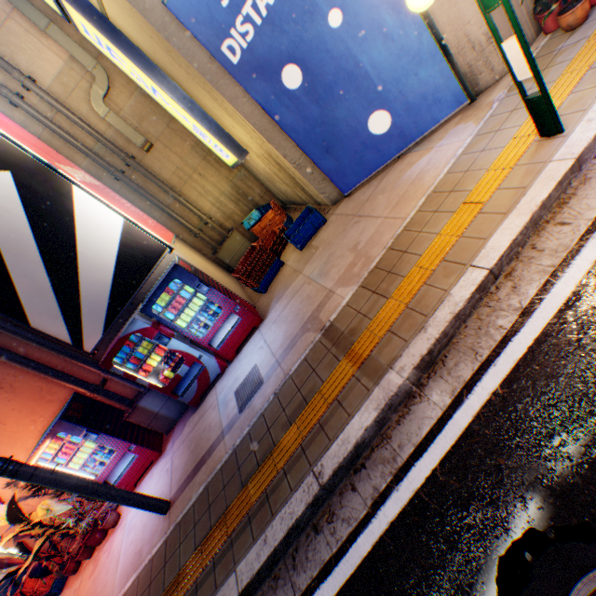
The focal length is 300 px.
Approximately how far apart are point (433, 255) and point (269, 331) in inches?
131

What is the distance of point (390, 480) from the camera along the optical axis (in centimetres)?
275

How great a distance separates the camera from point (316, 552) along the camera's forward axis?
2.88m

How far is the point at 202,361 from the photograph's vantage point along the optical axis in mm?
6090

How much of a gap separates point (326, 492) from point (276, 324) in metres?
3.20

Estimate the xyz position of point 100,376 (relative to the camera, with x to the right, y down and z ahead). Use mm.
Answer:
(-4215, 1676, 6348)

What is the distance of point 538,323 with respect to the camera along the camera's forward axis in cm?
256

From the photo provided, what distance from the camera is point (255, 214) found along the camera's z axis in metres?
7.88

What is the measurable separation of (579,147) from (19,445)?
1025 centimetres

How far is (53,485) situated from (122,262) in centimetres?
366

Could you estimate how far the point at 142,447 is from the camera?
6.17 meters

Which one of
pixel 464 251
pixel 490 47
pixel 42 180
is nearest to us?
pixel 464 251

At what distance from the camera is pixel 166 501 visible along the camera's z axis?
4.98 metres

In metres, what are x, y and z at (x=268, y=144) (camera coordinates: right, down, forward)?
(-0.62, -3.21, 6.25)

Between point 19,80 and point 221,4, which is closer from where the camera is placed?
point 221,4

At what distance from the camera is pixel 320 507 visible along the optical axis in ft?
10.2

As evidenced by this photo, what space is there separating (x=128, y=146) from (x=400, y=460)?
9.76 metres

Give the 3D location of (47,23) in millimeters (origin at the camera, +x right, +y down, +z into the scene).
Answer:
(-5887, -6457, 7016)

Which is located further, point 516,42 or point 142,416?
point 142,416

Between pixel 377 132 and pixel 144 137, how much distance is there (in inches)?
257

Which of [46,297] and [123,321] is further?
[123,321]

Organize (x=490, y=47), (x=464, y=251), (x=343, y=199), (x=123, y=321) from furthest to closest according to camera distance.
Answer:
(x=343, y=199) → (x=123, y=321) → (x=490, y=47) → (x=464, y=251)

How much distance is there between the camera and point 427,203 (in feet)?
14.2
